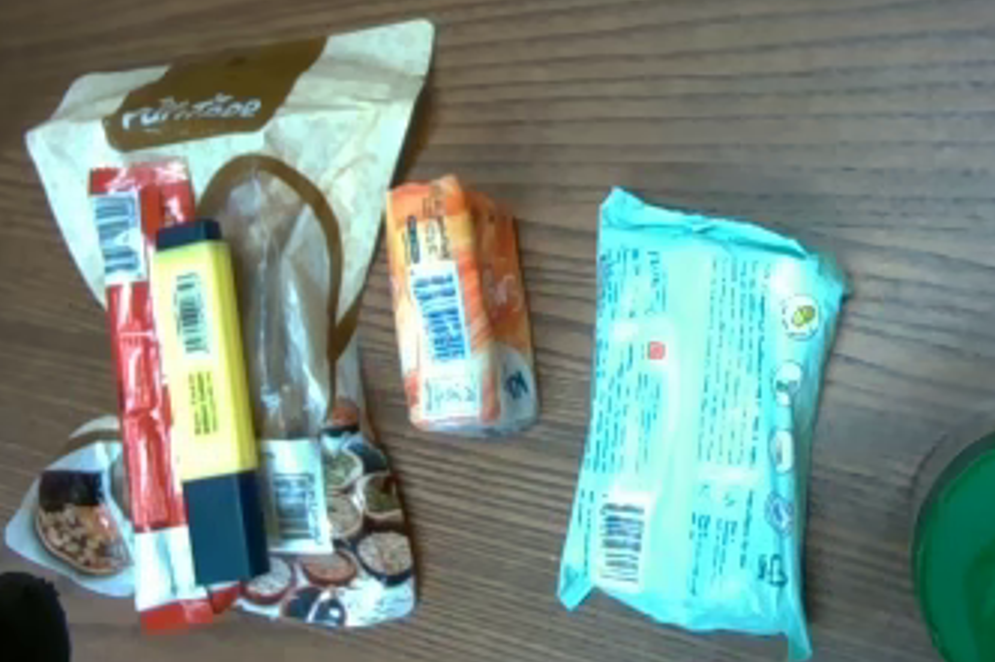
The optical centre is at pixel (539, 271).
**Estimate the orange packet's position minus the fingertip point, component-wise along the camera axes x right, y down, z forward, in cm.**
(-2.1, -1.5, 18.9)

